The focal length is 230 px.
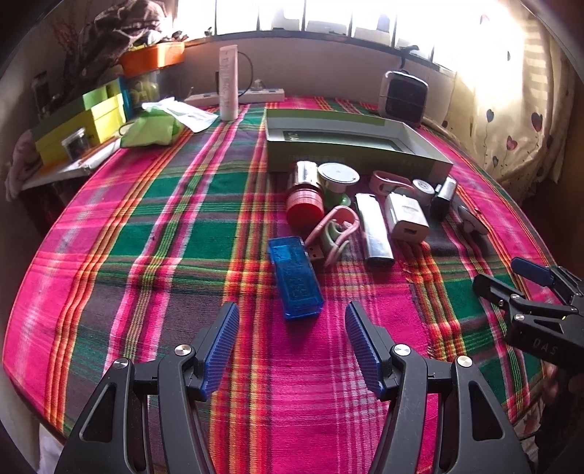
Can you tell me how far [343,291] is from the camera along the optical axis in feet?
0.454

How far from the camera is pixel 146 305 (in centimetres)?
12.1

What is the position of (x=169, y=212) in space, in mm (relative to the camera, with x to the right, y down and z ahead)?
(-110, -32, 180)

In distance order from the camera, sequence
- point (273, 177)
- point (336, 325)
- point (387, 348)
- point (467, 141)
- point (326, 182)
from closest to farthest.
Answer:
point (387, 348), point (336, 325), point (326, 182), point (273, 177), point (467, 141)

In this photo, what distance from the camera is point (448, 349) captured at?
110 mm

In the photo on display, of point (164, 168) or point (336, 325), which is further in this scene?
point (164, 168)

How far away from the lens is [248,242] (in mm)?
161

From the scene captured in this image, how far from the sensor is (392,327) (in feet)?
0.402

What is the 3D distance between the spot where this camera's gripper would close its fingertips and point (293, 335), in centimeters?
1.9

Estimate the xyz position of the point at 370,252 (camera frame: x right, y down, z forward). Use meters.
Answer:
(0.055, 0.003, 0.149)

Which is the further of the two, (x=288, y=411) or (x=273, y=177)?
(x=273, y=177)

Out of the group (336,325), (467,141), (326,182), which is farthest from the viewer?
(467,141)

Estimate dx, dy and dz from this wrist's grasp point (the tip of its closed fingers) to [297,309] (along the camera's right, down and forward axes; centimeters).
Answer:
(0.3, -0.2, -1.6)

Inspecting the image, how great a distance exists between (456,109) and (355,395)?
2.713 ft

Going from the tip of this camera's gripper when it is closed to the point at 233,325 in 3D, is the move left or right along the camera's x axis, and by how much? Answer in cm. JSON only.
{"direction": "left", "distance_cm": 2.8}

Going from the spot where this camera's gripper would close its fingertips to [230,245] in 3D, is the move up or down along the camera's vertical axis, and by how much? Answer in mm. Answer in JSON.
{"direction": "up", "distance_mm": 36}

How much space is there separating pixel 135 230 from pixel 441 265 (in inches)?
10.44

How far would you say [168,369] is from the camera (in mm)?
60

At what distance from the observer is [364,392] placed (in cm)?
9.6

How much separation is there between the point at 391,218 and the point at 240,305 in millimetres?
134

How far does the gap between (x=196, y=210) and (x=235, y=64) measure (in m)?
0.288

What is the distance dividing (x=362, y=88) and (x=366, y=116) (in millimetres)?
380

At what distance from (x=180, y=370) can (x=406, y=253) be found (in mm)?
169

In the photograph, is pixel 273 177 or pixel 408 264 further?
pixel 273 177

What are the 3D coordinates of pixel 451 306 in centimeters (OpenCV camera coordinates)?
(11.9, 4.3, 13.2)

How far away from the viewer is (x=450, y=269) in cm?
15.5

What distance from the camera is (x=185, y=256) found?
15.0 cm
